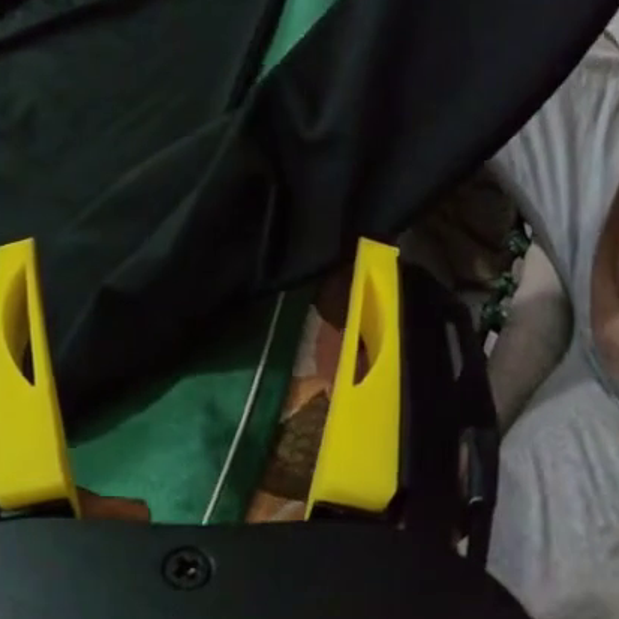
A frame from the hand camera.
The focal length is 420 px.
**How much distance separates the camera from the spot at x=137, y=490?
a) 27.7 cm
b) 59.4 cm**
a

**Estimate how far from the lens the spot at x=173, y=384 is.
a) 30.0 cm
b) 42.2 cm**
a

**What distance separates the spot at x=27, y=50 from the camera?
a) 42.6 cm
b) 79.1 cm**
a

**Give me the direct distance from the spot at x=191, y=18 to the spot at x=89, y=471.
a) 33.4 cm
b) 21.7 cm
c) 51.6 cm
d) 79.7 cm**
c

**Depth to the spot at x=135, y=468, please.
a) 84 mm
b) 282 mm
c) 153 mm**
b

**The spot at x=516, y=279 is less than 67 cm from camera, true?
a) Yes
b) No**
a

